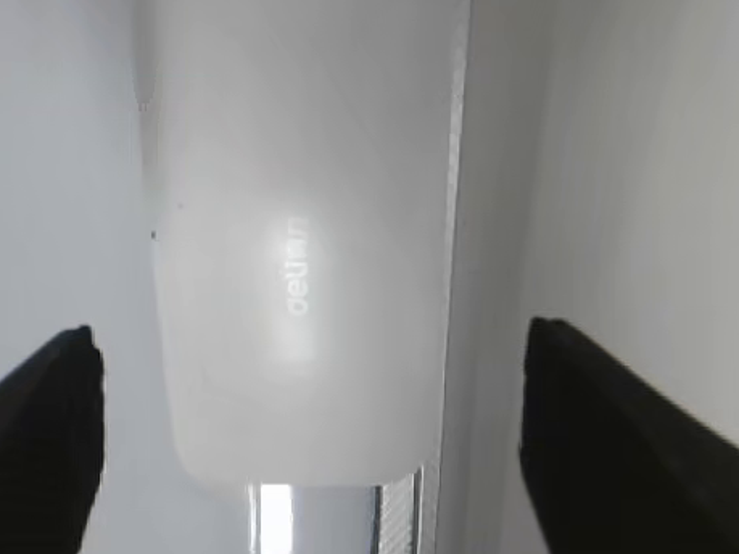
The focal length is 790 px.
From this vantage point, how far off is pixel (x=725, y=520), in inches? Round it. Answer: Approximately 3 in
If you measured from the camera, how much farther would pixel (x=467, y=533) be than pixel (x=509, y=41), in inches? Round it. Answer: Approximately 3 in
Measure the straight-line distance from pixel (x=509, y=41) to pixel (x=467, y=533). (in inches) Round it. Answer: Approximately 6 in
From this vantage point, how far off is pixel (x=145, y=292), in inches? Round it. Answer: Approximately 9 in
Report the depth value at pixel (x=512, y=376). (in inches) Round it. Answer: Approximately 9 in
